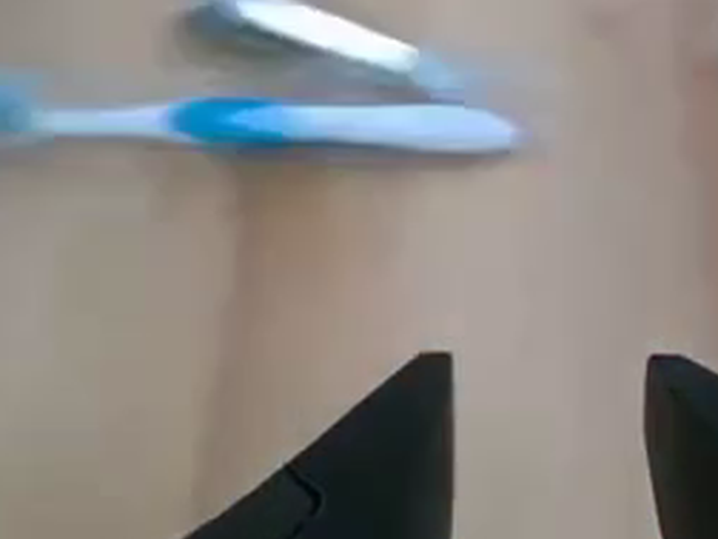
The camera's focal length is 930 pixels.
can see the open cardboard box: false
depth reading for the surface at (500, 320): 23 cm
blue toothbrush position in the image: (223, 124)
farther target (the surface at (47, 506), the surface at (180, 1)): the surface at (180, 1)
